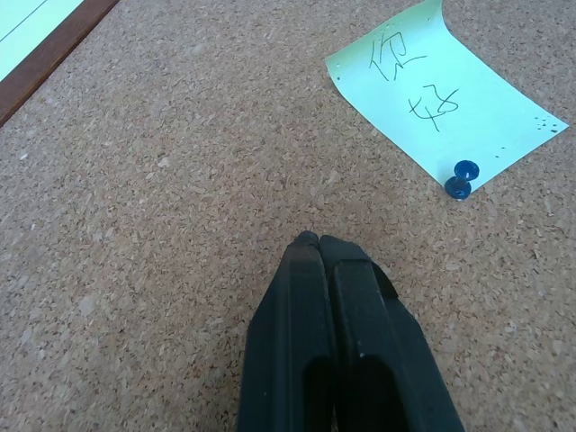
Between the blue pushpin at (461, 179) and the spot at pixel (515, 405), what's the distance? 6.3 centimetres
I'd like the distance from the camera to the blue pushpin at (461, 179). 11.0 centimetres
Does the camera see the spot at pixel (515, 405) from a shorter distance than the spot at pixel (335, 195)? (Y/N) Y
For this image, determine the depth of the spot at pixel (31, 365). 9.9 centimetres
